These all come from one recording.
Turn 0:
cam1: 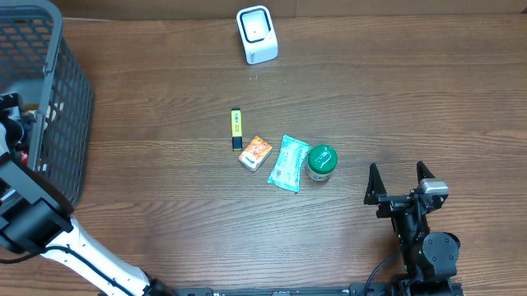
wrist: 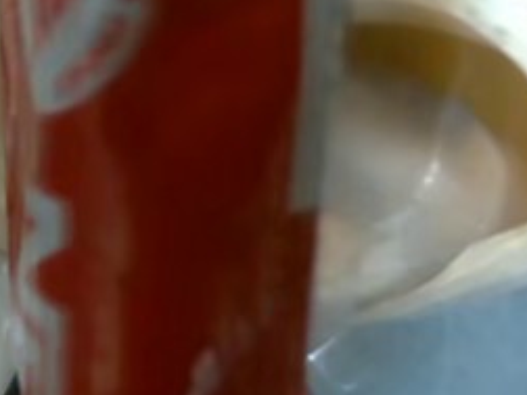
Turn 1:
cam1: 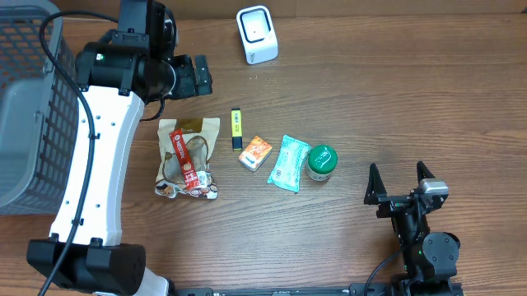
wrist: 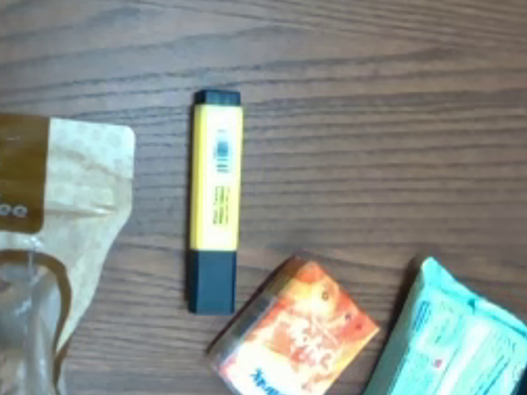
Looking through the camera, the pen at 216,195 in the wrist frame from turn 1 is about 35.2 centimeters away.
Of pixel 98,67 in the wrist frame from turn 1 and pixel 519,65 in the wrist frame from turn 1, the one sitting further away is pixel 519,65 in the wrist frame from turn 1.
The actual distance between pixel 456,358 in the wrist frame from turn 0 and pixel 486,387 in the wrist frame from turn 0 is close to 0.6 centimeters.
